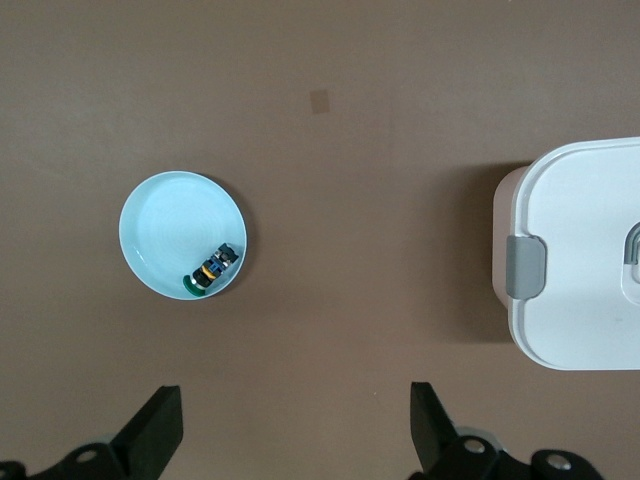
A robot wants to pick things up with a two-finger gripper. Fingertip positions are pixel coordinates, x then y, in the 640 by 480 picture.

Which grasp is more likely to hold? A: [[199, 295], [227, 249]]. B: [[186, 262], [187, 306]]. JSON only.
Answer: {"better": "B", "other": "too_narrow"}

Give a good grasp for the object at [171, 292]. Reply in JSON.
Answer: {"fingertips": [[195, 260], [214, 300]]}

